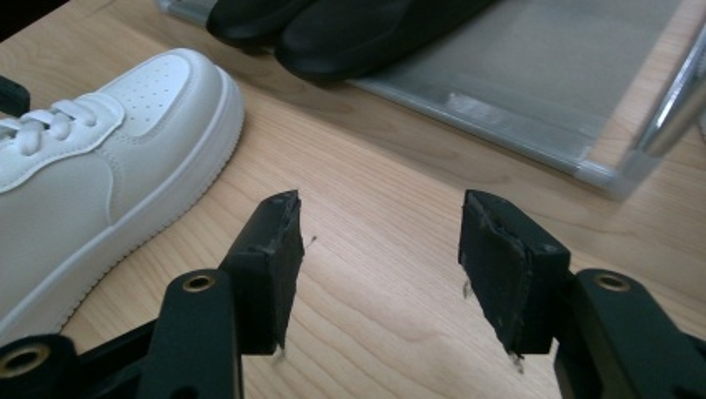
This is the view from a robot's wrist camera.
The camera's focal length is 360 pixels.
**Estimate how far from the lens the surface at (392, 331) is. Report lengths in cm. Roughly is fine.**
~18 centimetres

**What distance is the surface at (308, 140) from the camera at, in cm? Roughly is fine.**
~26 centimetres

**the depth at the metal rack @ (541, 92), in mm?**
~233 millimetres

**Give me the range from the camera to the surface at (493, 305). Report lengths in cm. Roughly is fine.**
~8 centimetres

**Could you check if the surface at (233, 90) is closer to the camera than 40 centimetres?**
yes

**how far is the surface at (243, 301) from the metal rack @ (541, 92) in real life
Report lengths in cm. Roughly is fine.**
~23 centimetres

